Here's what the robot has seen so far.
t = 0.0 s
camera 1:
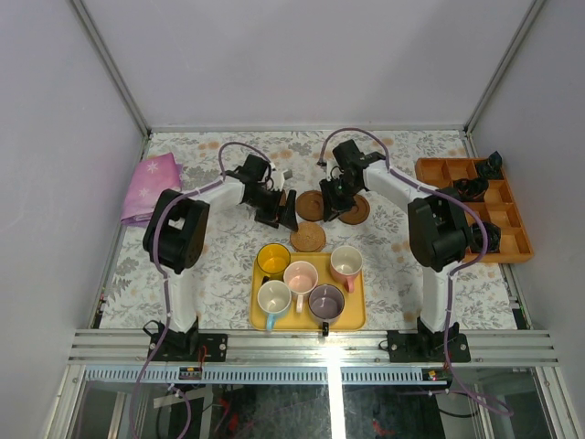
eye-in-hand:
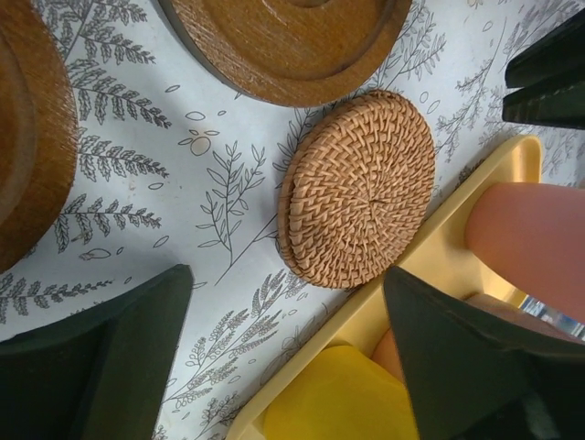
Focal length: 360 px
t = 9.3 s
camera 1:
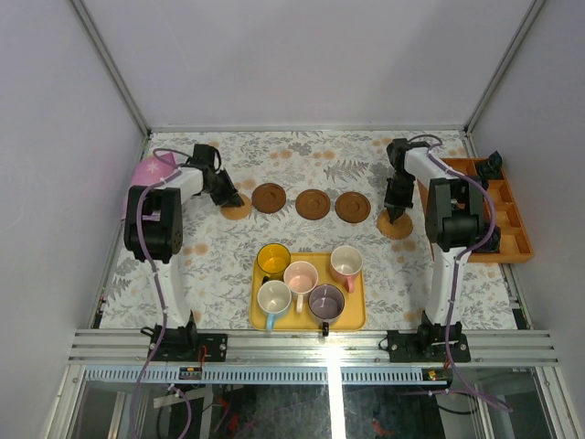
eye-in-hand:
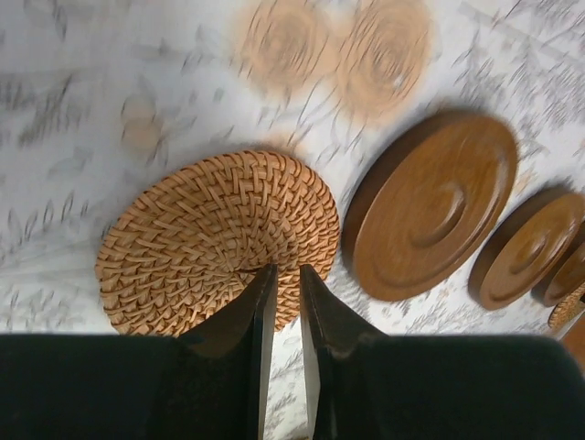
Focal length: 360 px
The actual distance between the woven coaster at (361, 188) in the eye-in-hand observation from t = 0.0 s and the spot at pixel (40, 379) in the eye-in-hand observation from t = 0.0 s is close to 141 millimetres.
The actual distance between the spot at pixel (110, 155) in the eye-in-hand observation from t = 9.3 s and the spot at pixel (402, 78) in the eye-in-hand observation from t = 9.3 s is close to 109 millimetres.
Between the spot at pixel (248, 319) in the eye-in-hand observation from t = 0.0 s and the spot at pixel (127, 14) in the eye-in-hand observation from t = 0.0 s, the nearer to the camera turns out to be the spot at pixel (127, 14) in the eye-in-hand observation from t = 0.0 s.
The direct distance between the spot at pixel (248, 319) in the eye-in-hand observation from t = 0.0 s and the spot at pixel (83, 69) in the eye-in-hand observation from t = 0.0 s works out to 127 millimetres.
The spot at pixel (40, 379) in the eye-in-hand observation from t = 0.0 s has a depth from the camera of 60 millimetres.
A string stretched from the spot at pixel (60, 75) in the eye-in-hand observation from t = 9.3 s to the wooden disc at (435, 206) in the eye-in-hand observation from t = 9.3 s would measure 162 millimetres.
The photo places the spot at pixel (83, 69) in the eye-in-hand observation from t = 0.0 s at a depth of 104 millimetres.
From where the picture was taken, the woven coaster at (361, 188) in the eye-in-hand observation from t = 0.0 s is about 171 millimetres away.
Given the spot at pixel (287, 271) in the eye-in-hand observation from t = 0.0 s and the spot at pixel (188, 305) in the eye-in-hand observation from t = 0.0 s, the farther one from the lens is the spot at pixel (287, 271) in the eye-in-hand observation from t = 0.0 s.
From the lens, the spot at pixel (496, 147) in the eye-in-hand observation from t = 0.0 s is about 255 millimetres away.
